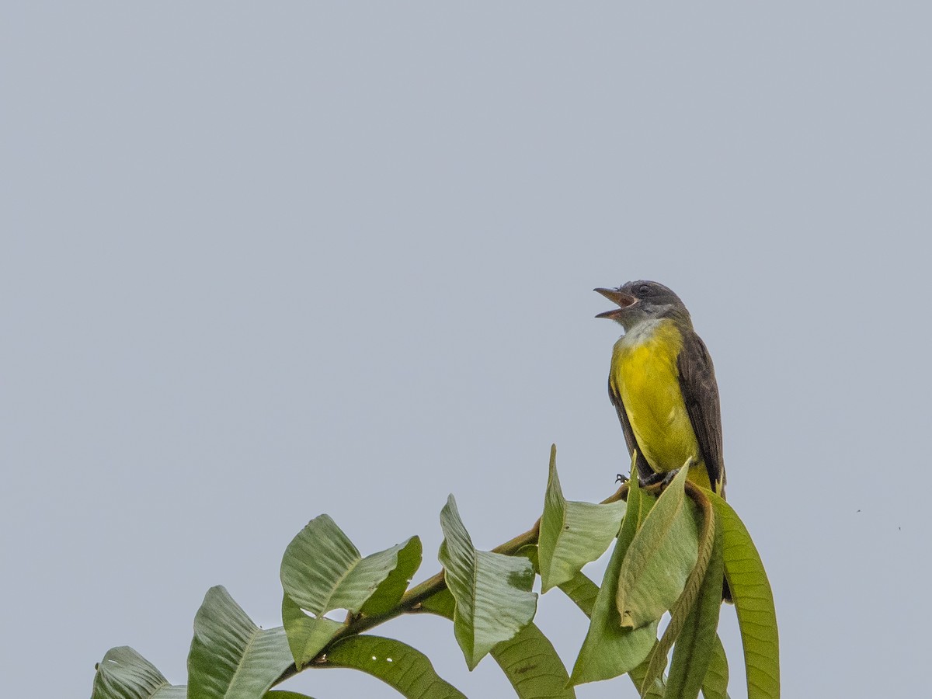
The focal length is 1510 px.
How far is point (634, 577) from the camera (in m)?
0.846
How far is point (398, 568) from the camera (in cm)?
84.1
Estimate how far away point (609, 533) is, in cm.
86.5
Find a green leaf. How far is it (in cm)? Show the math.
Location: (605, 621)
Edge pixels: (603, 677), (637, 480)
Span in pixels = sqrt((637 - 603)^2 + (677 - 480)^2) = 200 px
Actual span ≈ 11.0 cm
Depth = focal length * actual span / span in pixels = 1510 * 11.0 / 200 = 83.0 cm
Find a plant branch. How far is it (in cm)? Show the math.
Location: (427, 592)
Edge pixels: (276, 681), (625, 483)
Span in pixels = sqrt((625 - 276)^2 + (681 - 483)^2) = 401 px
Actual span ≈ 22.6 cm
Depth = focal length * actual span / span in pixels = 1510 * 22.6 / 401 = 85.1 cm
